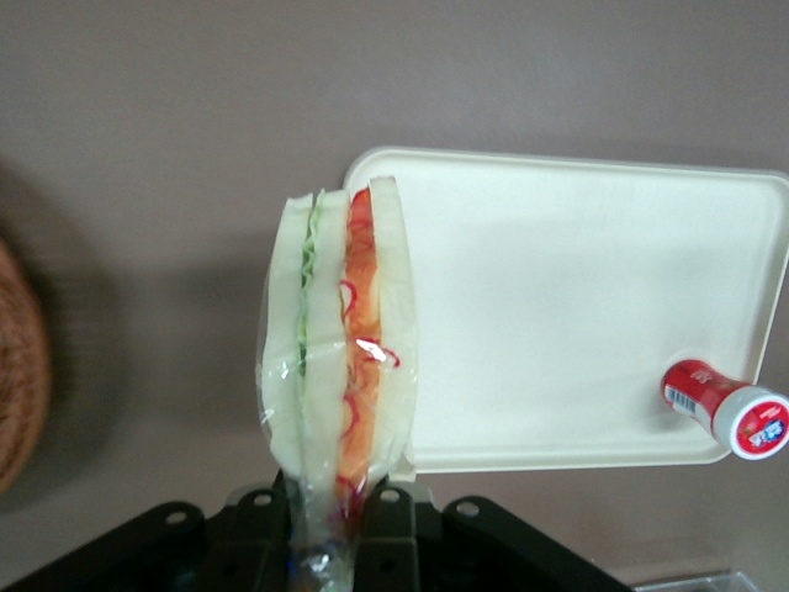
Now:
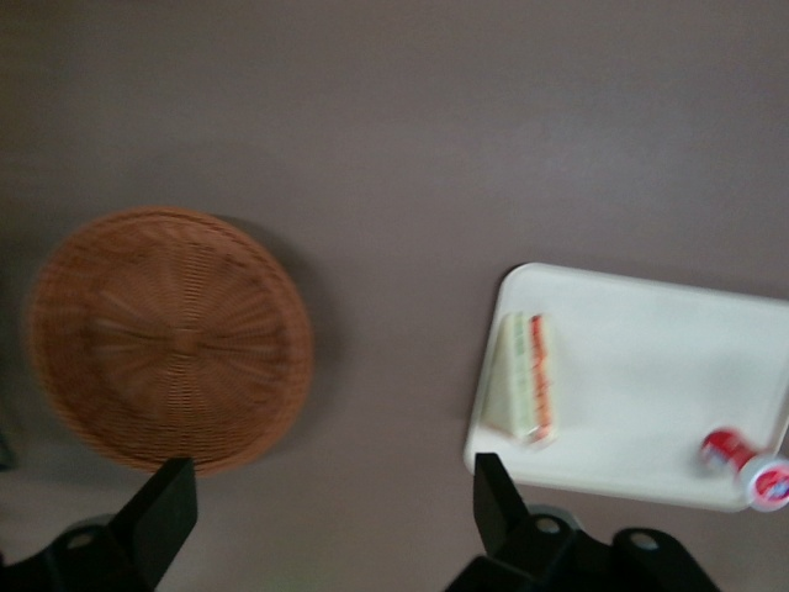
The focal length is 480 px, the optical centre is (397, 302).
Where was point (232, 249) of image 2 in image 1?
out of view
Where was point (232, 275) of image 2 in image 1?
out of view
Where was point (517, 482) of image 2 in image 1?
[419, 472]
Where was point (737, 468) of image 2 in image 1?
[710, 411]
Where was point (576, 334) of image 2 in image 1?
[468, 251]
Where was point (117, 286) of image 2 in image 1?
out of view
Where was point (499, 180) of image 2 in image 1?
[314, 20]
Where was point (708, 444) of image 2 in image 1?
[667, 386]
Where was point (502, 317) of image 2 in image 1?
hidden
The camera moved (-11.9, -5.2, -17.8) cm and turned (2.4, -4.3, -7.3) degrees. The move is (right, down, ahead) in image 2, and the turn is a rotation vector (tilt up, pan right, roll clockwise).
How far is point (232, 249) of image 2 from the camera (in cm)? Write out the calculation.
Same point in image 1: out of view, so can't triangulate
Depth ~ 49.6 cm
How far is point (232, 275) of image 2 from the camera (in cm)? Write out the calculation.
Same point in image 1: out of view, so can't triangulate
Depth ~ 52.4 cm
